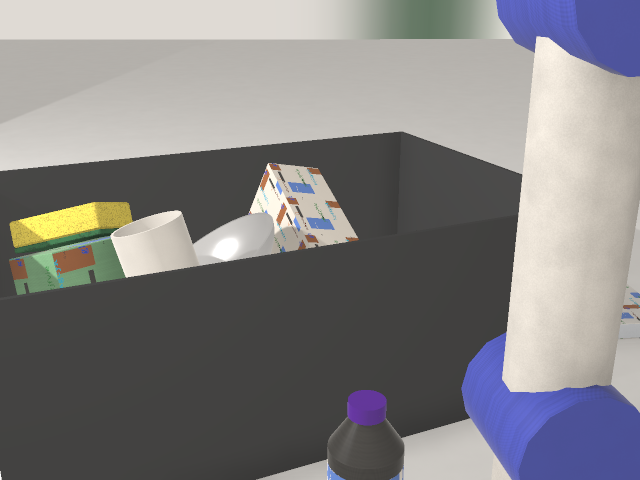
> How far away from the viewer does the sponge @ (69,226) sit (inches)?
About 32.3 inches
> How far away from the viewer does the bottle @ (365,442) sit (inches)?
About 22.6 inches
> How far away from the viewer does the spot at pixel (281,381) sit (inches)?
About 26.8 inches
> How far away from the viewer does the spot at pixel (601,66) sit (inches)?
About 13.8 inches
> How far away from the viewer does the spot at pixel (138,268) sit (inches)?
About 28.8 inches
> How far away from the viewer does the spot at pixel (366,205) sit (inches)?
About 44.6 inches
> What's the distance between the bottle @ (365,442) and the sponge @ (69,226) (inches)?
About 16.9 inches
